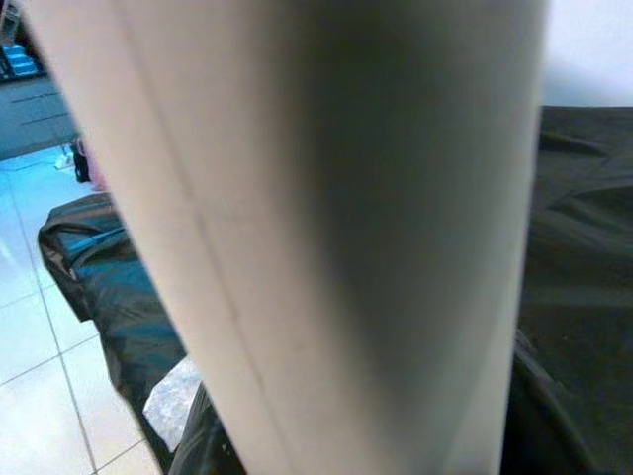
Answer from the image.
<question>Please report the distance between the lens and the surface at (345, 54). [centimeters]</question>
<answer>It's 4.6 cm away.</answer>
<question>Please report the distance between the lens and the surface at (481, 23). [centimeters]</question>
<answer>It's 4.3 cm away.</answer>
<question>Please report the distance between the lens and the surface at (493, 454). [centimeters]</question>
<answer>It's 6.6 cm away.</answer>
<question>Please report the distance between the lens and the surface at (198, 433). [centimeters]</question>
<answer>It's 6.4 cm away.</answer>
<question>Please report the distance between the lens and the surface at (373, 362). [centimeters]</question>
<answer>It's 5.0 cm away.</answer>
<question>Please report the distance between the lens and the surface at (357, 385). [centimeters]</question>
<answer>It's 5.1 cm away.</answer>
